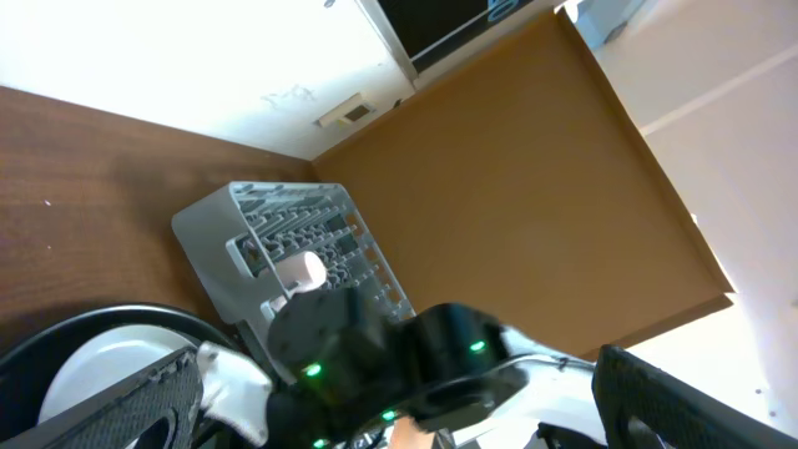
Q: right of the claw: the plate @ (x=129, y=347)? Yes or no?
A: no
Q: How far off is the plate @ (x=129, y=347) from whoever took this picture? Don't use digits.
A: forty centimetres
